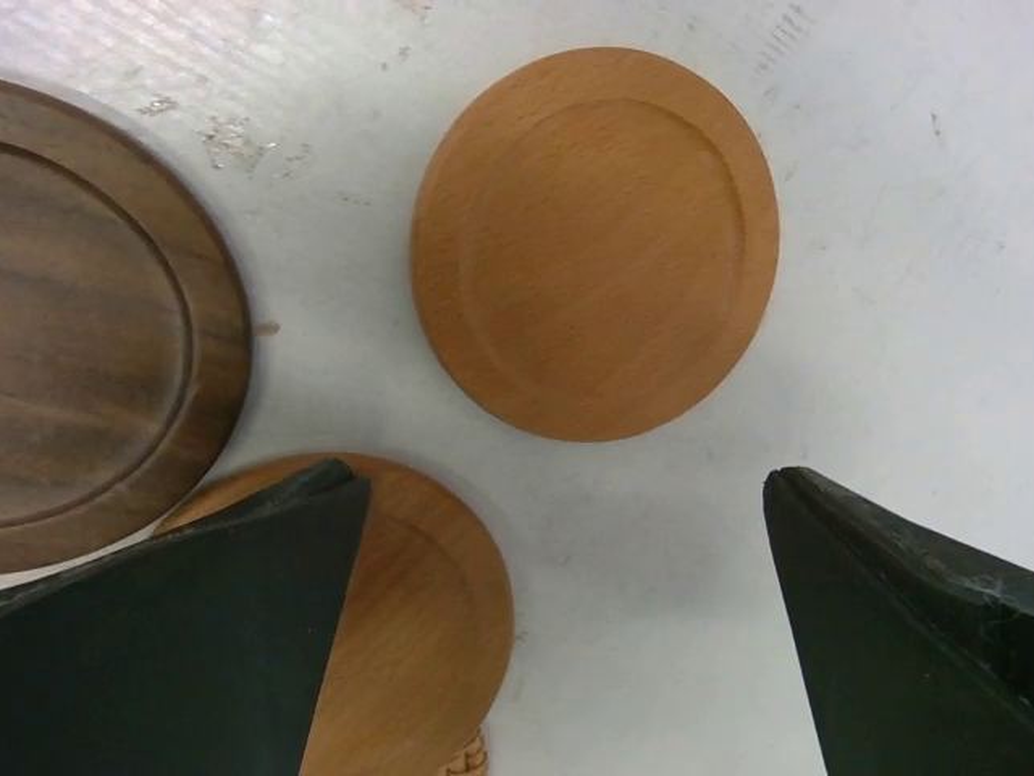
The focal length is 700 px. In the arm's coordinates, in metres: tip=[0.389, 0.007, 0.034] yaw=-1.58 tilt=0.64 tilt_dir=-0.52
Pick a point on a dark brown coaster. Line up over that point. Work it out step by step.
Dark brown coaster: at (41, 316)
Going straight down, the gripper lands at: (530, 435)
Gap right in the image: about -0.093 m
Gap up in the image: about 0.036 m
Image right, in the arm's axes = (cos(yaw), sin(yaw)) = (cos(-1.58), sin(-1.58)) = (-0.009, -1.000)
Image up, in the arm's axes = (-sin(yaw), cos(yaw)) = (1.000, -0.009)
Move = gap right * image right + gap up * image up = -0.093 * (-0.009, -1.000) + 0.036 * (1.000, -0.009) = (0.037, 0.093) m
New position = tip + move = (0.389, 0.007) + (0.037, 0.093) = (0.426, 0.100) m
Distance to move = sqrt(0.037^2 + 0.093^2) = 0.100 m
Lined up to begin with (within 0.02 m)? 0.100 >= 0.02, so no
